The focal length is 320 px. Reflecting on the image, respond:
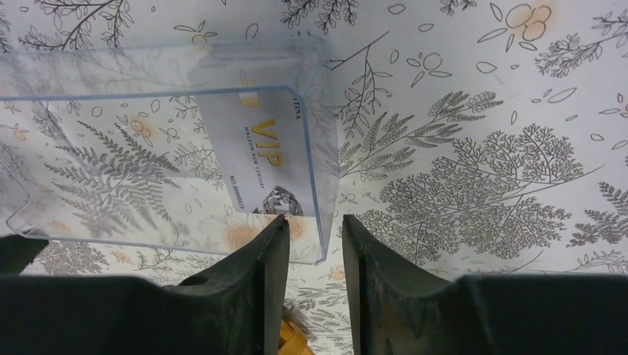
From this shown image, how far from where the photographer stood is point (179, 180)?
0.233 m

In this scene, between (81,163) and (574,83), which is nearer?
(574,83)

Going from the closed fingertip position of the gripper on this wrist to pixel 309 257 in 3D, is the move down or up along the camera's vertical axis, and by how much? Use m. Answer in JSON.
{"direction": "down", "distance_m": 0.045}

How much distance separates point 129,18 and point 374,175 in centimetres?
15.8

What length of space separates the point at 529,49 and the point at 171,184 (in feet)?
0.759

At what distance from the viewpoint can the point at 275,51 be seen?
0.478ft

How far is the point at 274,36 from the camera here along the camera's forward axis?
0.155 meters

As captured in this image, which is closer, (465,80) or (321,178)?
(465,80)

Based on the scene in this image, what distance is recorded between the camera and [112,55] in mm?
176

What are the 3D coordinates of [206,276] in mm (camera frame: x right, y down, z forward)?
(-28, 24, 81)

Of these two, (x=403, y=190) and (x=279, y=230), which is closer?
(x=279, y=230)

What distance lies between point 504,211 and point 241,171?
0.530 feet

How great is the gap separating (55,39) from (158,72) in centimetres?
6.1

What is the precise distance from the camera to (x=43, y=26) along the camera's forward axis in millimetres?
174

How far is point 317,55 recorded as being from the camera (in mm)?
146

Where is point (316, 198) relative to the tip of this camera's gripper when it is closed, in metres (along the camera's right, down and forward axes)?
(0.001, -0.009, 0.024)

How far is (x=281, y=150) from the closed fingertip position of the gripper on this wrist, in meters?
0.038

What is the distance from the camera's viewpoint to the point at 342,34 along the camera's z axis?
0.489 ft

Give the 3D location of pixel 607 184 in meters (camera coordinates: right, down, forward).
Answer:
(0.159, 0.002, 0.173)

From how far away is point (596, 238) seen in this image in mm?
198

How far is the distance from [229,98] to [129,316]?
12.4cm

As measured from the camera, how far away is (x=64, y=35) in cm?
17.5

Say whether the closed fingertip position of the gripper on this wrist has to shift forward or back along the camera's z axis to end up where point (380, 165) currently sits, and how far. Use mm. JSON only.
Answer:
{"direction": "forward", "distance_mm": 43}

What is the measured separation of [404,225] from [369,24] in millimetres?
133

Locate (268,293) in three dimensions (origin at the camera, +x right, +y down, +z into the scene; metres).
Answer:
(-0.012, 0.029, 0.082)

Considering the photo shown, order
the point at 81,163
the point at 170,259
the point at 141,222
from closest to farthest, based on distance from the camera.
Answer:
the point at 81,163, the point at 141,222, the point at 170,259

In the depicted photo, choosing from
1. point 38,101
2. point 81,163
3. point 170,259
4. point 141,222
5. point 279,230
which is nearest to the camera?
point 279,230
